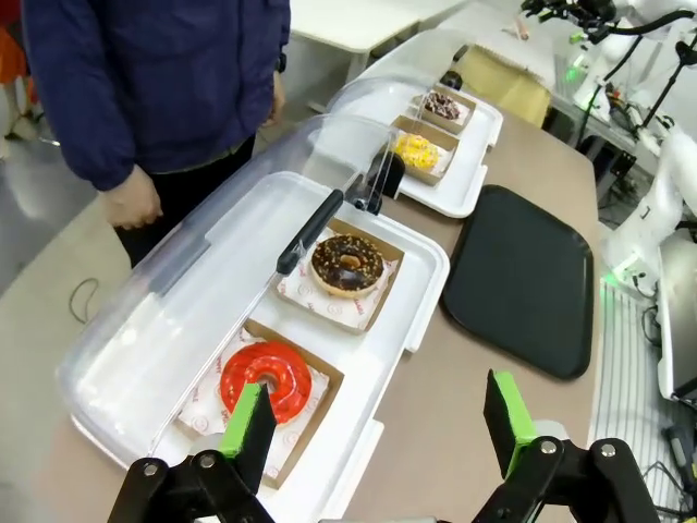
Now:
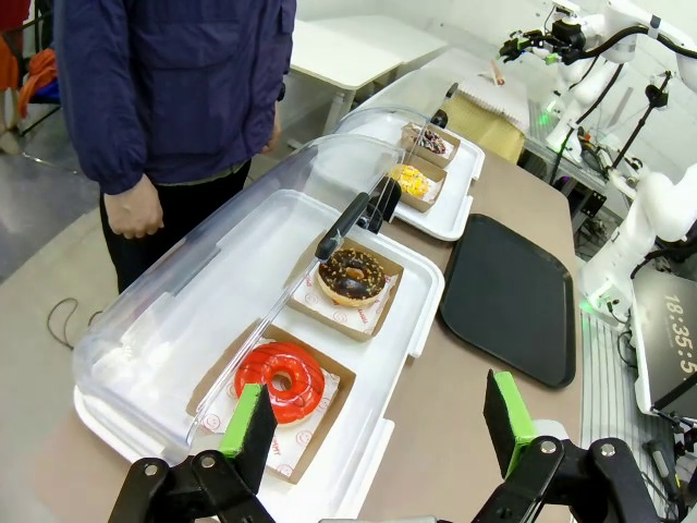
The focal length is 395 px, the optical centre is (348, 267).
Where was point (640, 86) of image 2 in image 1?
[670, 42]
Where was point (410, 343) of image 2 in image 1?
[407, 336]
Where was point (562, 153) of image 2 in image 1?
[590, 111]
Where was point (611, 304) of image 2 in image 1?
[637, 278]
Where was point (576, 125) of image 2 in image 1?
[604, 82]
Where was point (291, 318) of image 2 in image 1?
[282, 313]
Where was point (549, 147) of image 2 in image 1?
[576, 105]
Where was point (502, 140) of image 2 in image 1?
[527, 98]
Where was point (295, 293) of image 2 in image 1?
[287, 286]
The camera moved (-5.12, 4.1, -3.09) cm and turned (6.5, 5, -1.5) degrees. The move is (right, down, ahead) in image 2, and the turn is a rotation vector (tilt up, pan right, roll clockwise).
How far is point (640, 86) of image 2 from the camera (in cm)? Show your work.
Match in image 1: (670, 42)
Lens distortion: too large to triangulate
Estimated depth ≈ 214.4 cm
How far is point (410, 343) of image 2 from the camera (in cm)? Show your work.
Match in image 1: (407, 336)
Lens distortion: small
With the camera's turn undone = (407, 336) rotated by (-6.5, -5, 1.5) degrees = (371, 384)
Shift in y = 384 - 343 = 41 px
Pixels from centre = 384 - 267 = 117 px
Depth = (focal length * move down - pixels from centre * move ahead) / shift = (395 * 4.1 - 117 * (-3.09)) / 41 = (1619.5 - (-361.53)) / 41 = 1981.03 / 41 = 48.3 cm
